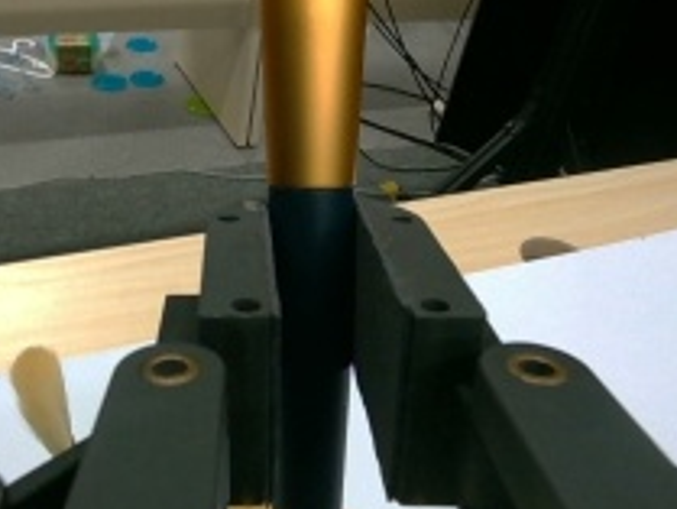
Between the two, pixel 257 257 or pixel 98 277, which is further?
pixel 98 277

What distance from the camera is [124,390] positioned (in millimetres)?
63

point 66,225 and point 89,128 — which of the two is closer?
point 66,225

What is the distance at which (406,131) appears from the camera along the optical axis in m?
1.937

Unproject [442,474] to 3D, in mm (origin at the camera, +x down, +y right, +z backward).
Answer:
(24, 11, -81)

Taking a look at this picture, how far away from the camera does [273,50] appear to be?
0.083 m

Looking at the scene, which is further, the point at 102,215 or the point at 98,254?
the point at 102,215

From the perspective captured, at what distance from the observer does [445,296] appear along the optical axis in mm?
77

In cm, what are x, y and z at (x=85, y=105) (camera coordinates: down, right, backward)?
(-40.6, -68.9, -183.0)

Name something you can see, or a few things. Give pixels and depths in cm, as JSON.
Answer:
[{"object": "brush", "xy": [312, 66], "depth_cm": 8.2}]

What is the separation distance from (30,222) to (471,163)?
945 millimetres

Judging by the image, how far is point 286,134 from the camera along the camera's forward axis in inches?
3.34

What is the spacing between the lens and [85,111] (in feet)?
5.936

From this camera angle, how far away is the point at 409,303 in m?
0.075

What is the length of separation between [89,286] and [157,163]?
1.355 m

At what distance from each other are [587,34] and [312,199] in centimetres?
136.1

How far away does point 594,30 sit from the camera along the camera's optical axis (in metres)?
1.299

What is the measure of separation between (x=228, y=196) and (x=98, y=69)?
28.90 inches
